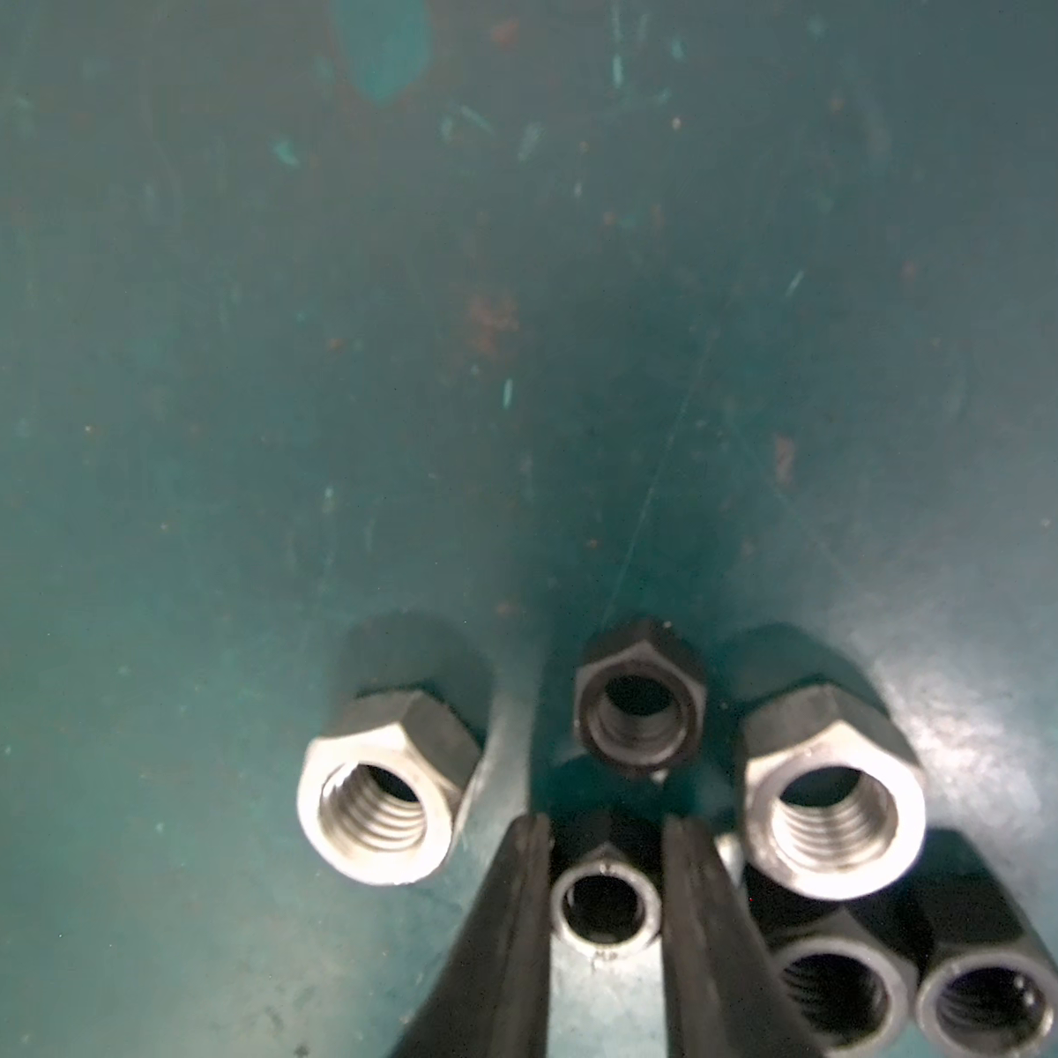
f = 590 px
What would you say the width of the black nut near column 643, row 674 is? (Unit: millimeters) Leave out the unit.
Answer: 18
